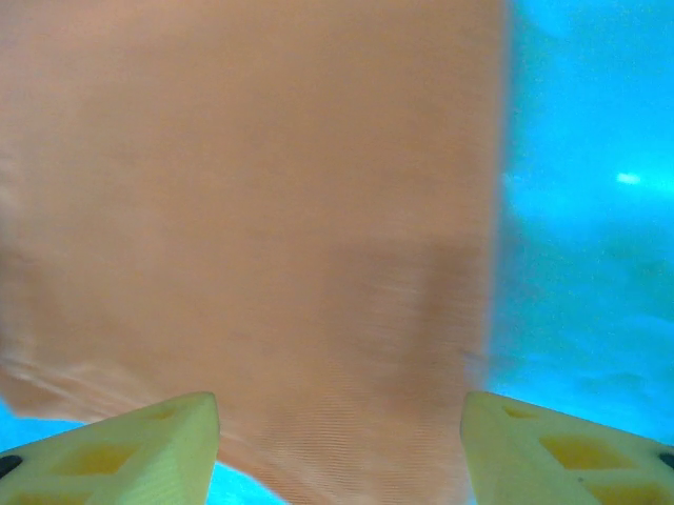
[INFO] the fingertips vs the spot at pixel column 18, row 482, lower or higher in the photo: higher
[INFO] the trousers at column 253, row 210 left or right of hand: left
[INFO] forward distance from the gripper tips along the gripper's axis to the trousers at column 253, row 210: 11 centimetres
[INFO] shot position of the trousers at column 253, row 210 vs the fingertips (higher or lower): higher
